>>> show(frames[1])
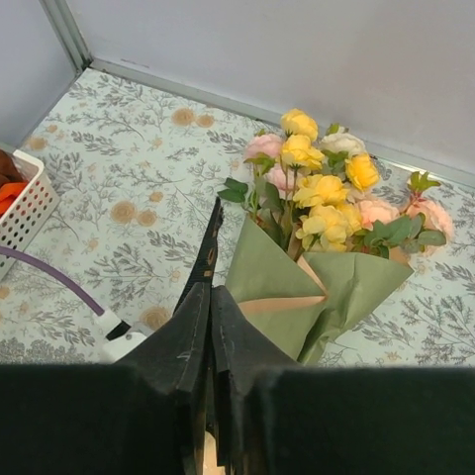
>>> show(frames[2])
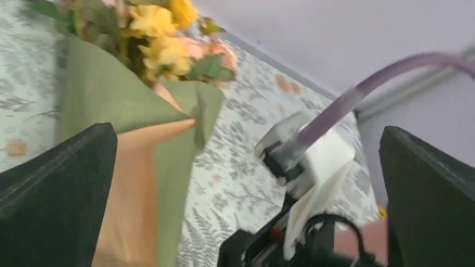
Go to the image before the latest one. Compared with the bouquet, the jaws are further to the left in the image.
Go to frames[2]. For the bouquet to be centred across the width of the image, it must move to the right.
